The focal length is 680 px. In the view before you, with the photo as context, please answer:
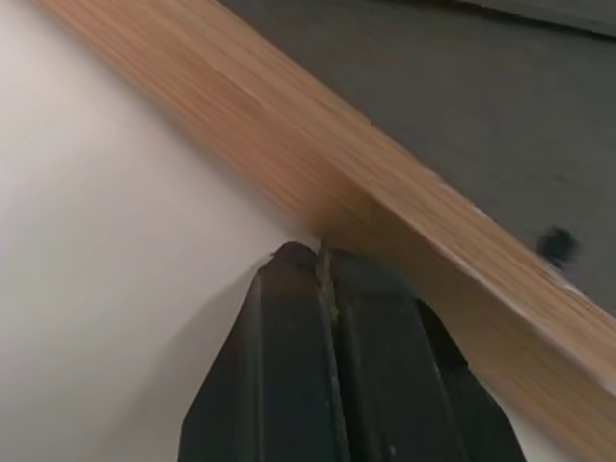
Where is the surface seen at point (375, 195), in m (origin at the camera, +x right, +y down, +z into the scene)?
(0.009, -0.005, 0.092)

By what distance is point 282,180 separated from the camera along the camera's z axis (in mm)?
100

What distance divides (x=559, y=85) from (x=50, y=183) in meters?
0.086

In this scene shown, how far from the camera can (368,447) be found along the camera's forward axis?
2.40 inches

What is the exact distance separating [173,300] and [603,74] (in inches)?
3.36

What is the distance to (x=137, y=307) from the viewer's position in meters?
0.100

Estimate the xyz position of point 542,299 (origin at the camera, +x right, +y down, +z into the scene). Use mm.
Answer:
(31, 9, 91)

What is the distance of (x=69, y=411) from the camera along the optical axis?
3.64 inches

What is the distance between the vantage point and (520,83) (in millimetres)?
115

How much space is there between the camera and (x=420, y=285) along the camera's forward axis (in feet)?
0.307

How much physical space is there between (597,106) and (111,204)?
0.275 feet

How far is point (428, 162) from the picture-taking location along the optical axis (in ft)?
0.336

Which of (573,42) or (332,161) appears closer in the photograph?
(332,161)

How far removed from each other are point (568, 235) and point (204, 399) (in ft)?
0.212

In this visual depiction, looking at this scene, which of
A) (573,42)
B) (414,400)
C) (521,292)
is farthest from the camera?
(573,42)

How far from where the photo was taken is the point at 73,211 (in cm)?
10.3

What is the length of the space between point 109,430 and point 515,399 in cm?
5.6

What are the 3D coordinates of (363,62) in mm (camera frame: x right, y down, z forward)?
(8, -26, 105)

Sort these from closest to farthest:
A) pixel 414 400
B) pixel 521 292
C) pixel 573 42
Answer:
pixel 414 400 < pixel 521 292 < pixel 573 42

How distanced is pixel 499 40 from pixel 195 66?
0.178 feet

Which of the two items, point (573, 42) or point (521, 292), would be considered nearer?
point (521, 292)

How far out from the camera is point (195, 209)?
10.7 centimetres

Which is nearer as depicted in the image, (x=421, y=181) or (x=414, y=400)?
(x=414, y=400)
